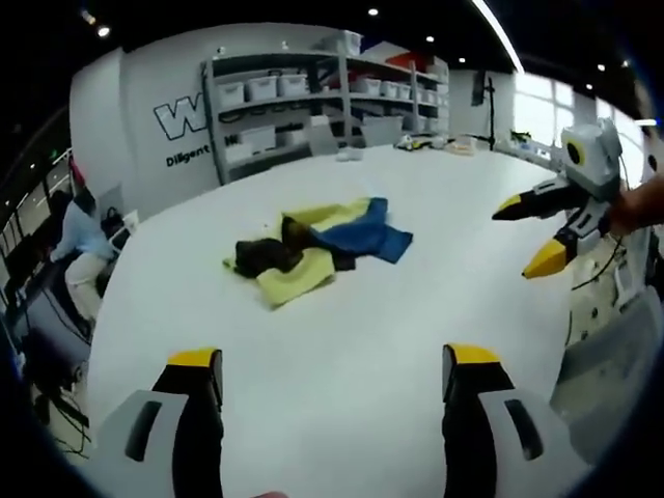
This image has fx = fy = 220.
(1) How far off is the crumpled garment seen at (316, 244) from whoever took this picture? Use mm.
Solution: It's roughly 342 mm from the lens.
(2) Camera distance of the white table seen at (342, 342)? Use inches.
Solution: 9.1 in or so.
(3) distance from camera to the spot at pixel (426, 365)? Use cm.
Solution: Estimated at 19.2 cm.
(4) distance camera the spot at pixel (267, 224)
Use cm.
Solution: Depth: 49.4 cm.
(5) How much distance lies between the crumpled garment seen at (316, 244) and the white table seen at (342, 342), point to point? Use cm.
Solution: Somewhere around 16.2 cm.
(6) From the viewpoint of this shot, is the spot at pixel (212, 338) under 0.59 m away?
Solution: Yes
